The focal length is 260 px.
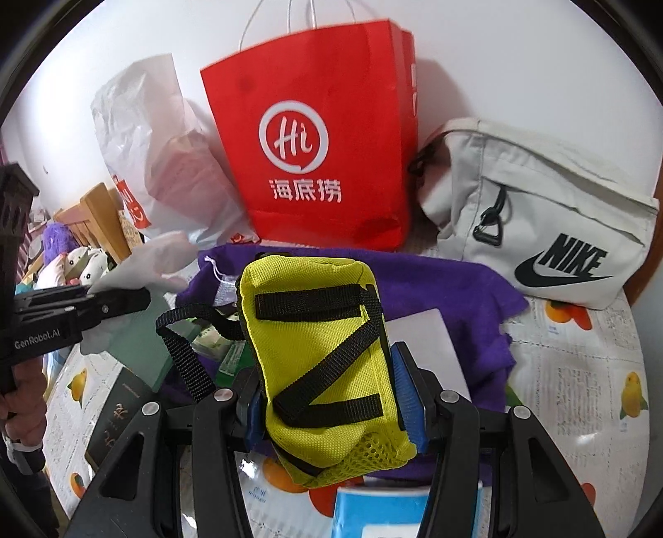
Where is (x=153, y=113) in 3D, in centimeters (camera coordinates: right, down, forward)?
(-23.2, -21.3, 20.7)

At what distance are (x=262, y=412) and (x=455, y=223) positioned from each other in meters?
0.265

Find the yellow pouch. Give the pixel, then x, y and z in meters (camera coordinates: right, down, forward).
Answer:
(323, 372), at (-0.005, 0.035, 0.093)

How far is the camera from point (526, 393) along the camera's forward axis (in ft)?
0.581

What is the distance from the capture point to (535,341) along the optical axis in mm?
211

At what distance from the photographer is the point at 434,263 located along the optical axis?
10.14 inches

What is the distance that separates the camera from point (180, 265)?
170 mm

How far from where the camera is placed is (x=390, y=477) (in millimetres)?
139

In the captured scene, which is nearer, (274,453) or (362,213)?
(274,453)

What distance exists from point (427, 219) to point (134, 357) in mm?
394

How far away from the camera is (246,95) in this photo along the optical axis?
213mm

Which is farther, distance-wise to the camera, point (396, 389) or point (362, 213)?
point (362, 213)

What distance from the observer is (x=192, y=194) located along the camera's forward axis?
306mm

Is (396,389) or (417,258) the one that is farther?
(417,258)

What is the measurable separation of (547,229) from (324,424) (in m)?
0.260

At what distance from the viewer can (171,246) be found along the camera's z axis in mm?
159

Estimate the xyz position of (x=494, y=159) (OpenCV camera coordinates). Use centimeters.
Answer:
(15.3, -11.9, 19.2)

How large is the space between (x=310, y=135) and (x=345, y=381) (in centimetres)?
23.4
